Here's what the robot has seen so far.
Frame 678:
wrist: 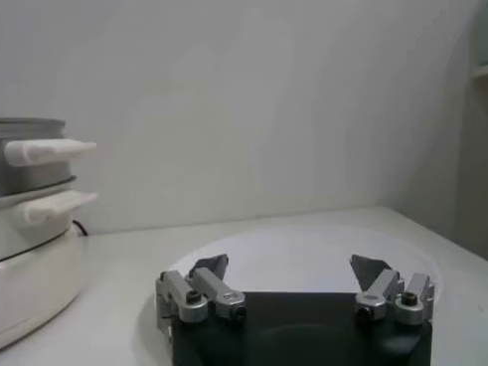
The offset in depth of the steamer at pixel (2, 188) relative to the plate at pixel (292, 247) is -182 mm.
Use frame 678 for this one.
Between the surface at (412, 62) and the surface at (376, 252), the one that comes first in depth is the surface at (376, 252).
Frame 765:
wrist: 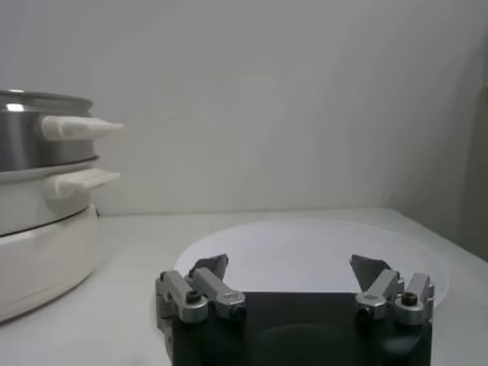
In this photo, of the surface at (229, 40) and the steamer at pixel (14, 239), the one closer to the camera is the steamer at pixel (14, 239).
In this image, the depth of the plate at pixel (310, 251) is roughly 482 mm.
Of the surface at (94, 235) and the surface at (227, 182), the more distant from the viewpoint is the surface at (227, 182).
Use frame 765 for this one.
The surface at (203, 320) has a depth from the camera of 147 mm.
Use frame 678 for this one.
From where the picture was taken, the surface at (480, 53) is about 667 mm away.
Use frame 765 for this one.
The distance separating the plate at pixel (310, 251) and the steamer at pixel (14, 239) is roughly 356 mm.
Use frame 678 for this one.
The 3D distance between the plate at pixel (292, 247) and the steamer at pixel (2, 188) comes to 364 mm.
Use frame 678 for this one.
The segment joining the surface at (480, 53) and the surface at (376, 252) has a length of 559 mm.
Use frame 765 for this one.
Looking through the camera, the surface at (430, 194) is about 730 mm away.
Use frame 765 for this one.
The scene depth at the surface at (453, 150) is 713 mm.
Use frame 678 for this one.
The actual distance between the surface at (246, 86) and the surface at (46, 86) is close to 390 mm.
